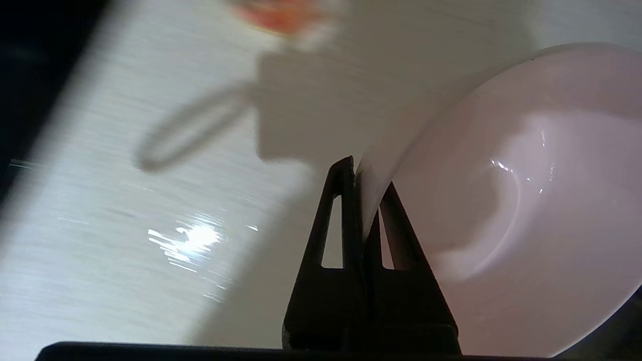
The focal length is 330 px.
Operator: How far away does the point at (117, 213) sit from the point where this was shot?
A. 272 mm
B. 135 mm
C. 191 mm
Robot: C. 191 mm
Operator: Depth estimate for the point at (108, 231), please.
A. 357 mm
B. 193 mm
Robot: B. 193 mm
Operator: How far is the point at (113, 80) from where the picture was taken?
A. 177 mm
B. 284 mm
Robot: A. 177 mm
Operator: the depth at the point at (74, 251)?
A. 192 mm
B. 94 mm
C. 274 mm
D. 134 mm
Robot: A. 192 mm
Operator: Guess how far the point at (160, 248) is from the lens.
A. 521 mm
B. 200 mm
C. 124 mm
D. 323 mm
Robot: B. 200 mm
